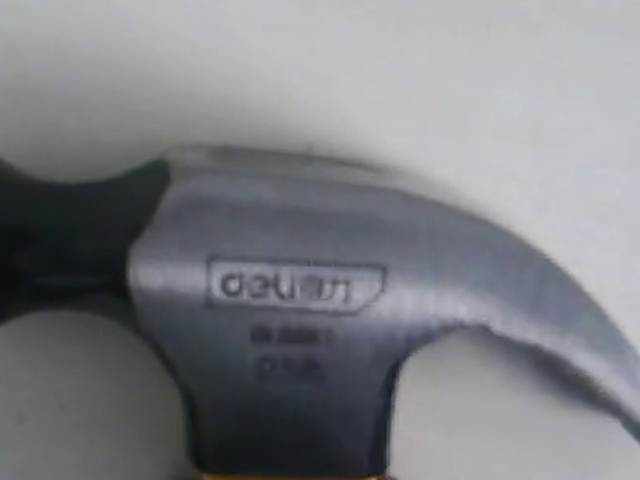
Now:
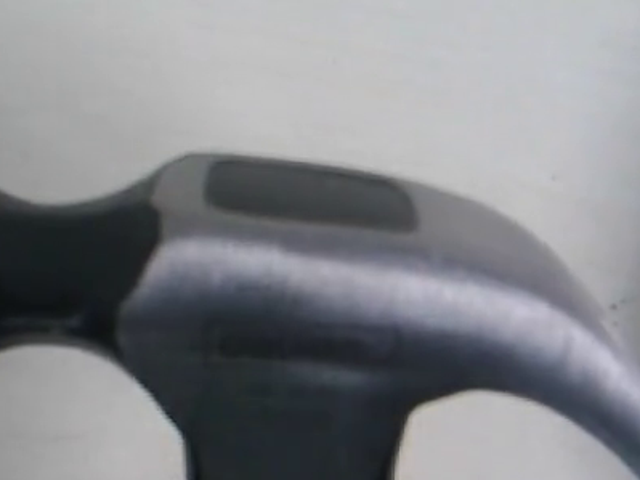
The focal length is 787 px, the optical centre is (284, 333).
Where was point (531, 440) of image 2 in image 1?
out of view
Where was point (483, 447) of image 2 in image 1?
out of view
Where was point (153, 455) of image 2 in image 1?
out of view
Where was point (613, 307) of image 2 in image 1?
out of view
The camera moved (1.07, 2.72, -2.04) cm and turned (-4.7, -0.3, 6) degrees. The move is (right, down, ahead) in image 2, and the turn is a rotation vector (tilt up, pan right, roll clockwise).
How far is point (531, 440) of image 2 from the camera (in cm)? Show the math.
In image 1: out of view, so can't triangulate
Depth by eye ≈ 16.2 cm
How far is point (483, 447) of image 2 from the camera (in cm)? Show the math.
In image 1: out of view, so can't triangulate
Depth by eye ≈ 16.3 cm
